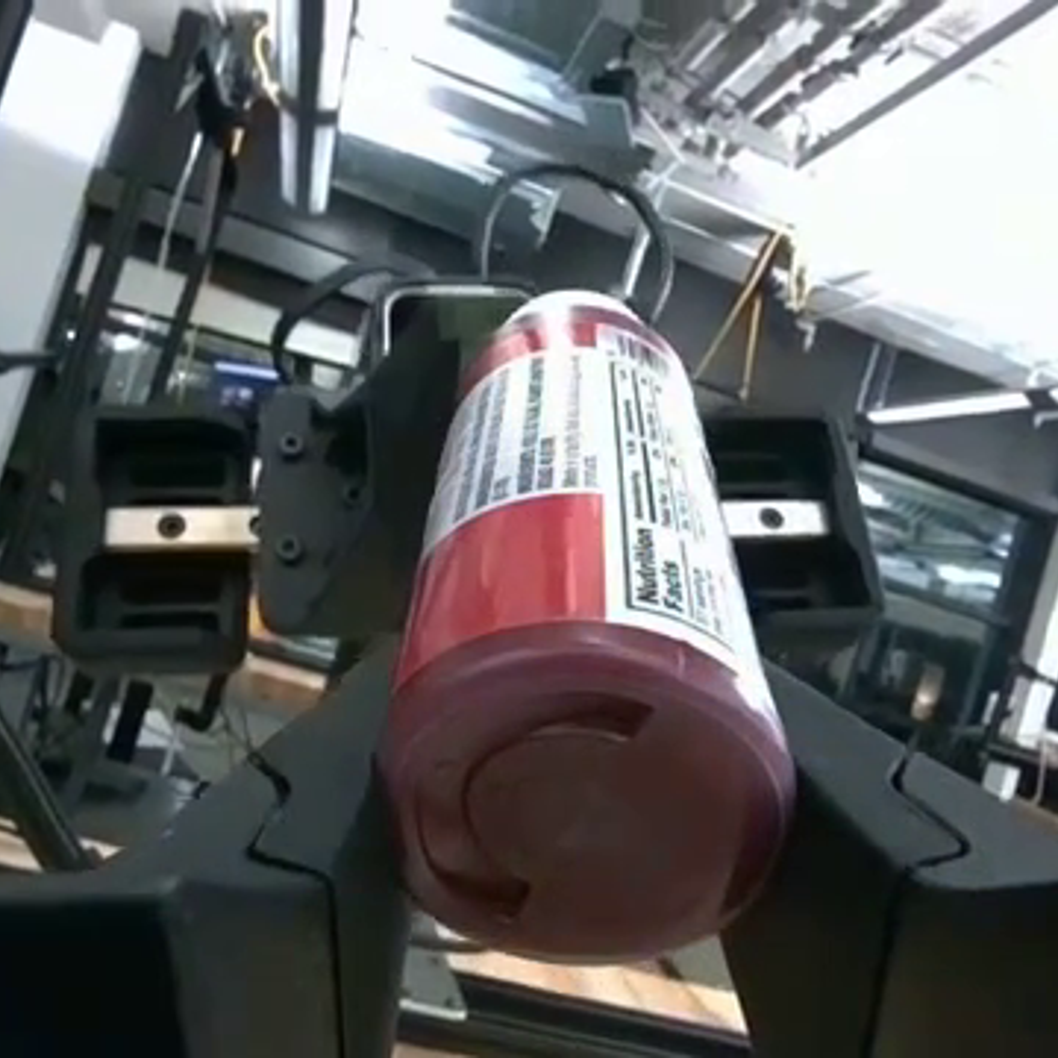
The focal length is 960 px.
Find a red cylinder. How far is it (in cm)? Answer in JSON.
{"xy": [589, 774], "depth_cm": 7.5}
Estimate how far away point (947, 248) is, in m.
3.85
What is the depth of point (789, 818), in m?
0.07
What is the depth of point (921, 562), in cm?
482.3
